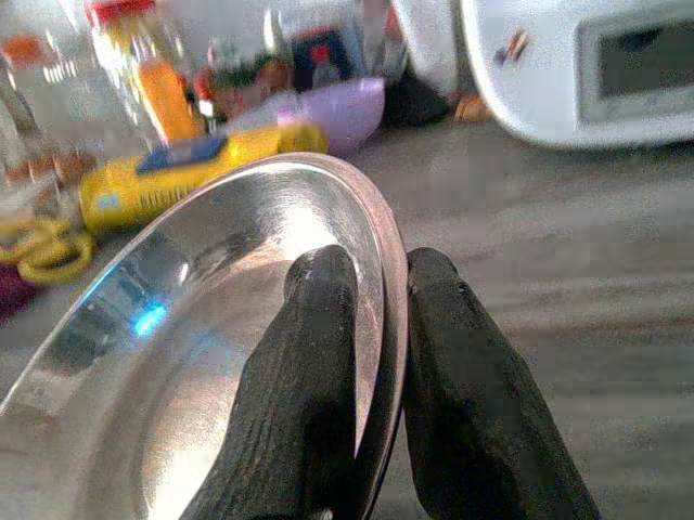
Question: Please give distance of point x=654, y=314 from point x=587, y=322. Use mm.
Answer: Estimated: 25 mm.

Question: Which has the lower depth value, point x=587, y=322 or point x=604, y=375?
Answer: Point x=604, y=375, it seems.

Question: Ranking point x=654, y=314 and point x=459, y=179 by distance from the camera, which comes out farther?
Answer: Point x=459, y=179 is the more distant one.

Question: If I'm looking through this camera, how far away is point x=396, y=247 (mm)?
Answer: Its depth is about 94 mm.

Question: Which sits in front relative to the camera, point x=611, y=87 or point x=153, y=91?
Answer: That would be point x=611, y=87.

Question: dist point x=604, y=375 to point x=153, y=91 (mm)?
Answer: The distance is about 537 mm.

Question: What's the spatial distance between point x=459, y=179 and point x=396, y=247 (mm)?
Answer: They're about 265 mm apart.

